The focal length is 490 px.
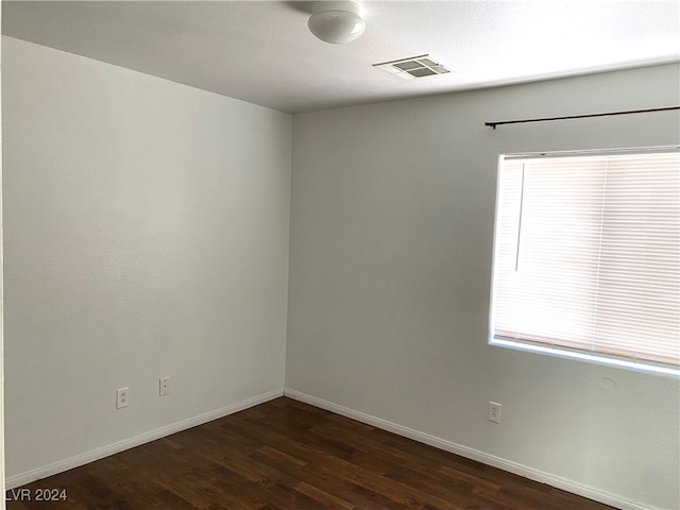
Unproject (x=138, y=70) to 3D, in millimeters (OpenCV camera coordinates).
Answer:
(-1225, -1122, 2998)

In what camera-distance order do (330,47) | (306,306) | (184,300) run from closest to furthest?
(330,47)
(184,300)
(306,306)

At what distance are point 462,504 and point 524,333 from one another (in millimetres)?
1072

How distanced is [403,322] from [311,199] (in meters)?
1.26

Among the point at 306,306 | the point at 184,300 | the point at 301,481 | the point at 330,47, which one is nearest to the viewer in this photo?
the point at 330,47

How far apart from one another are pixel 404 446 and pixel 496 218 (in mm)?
1653

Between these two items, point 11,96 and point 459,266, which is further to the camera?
point 459,266

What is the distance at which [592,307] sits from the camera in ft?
9.31

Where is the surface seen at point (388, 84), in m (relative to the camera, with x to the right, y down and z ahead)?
(0.30, -1.06, 3.06)

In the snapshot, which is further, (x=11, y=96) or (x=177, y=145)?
(x=177, y=145)

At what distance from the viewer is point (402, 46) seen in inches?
93.4

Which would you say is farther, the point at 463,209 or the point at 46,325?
the point at 463,209

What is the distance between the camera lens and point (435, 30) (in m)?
2.18

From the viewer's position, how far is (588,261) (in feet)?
9.30

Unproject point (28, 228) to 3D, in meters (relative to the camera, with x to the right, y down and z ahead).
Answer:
(-1.65, -0.14, 2.61)

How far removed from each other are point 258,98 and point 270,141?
17.6 inches

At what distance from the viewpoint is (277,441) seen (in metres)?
3.36

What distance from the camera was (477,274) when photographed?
3172 mm

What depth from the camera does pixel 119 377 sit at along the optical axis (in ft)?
10.1

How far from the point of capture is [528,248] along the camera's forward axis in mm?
3041

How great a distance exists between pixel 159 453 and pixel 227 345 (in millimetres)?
898

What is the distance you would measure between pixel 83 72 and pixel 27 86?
314mm

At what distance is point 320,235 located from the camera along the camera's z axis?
3967 mm
